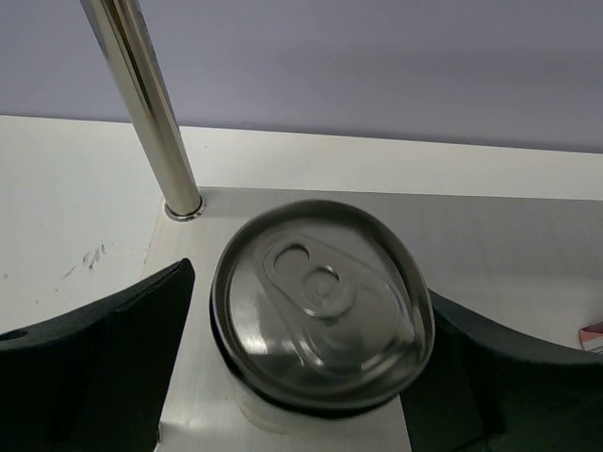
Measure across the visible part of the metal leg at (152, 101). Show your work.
Actual size ~ 2.3 cm
Edge pixels: (128, 112), (167, 96)
Size in the image = sqrt((167 - 128)**2 + (112 - 96)**2) = 42 px
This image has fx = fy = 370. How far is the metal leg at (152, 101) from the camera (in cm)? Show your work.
Depth = focal length * actual size / size in the image = 370 * 2.3 / 42 = 20.3 cm
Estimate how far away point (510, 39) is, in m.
0.32
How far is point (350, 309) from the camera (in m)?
0.09
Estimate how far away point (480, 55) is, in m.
0.34
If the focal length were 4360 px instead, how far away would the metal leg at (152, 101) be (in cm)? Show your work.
Depth = focal length * actual size / size in the image = 4360 * 2.3 / 42 = 238.8 cm
